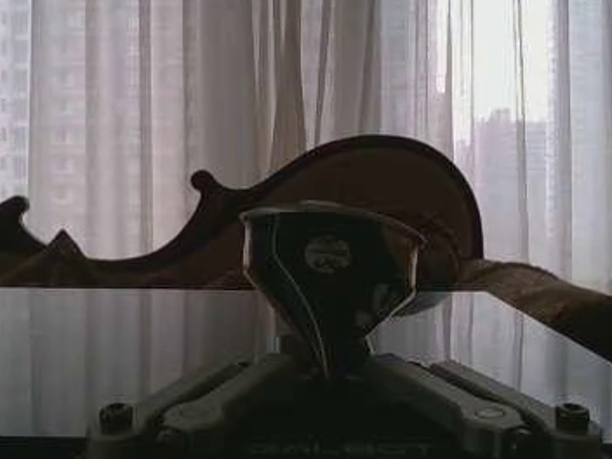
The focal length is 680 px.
Q: Which object lies further away from the lens, the spot at pixel (160,65) or the spot at pixel (527,352)? Tell me briefly.
A: It would be the spot at pixel (160,65).
Q: Estimate the real-world distance between the spot at pixel (527,352) and the spot at pixel (160,65). Tell me briefly.
A: Around 2.26 m, point to point.
Q: Tell me how far into the scene the spot at pixel (546,160) sits, measured from the camera. Tell me briefly.
A: 2.56 m from the camera.
Q: For this image, determine the depth of the spot at pixel (265,143). Tell me briefly.
A: It's roughly 2.54 m from the lens.
Q: From the viewpoint of this shot, is the spot at pixel (536,206) under 3.2 m away? (yes/no)
A: Yes
